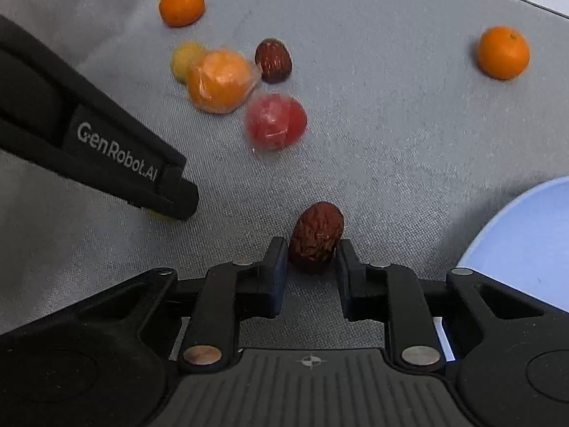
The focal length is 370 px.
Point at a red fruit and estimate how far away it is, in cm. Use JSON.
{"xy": [275, 120], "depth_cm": 19.2}
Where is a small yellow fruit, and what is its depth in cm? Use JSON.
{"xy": [187, 53], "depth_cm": 22.5}
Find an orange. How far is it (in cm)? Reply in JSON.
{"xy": [504, 53], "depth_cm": 21.9}
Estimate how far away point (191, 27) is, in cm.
27.7
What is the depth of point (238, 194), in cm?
19.5
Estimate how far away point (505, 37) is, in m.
0.219
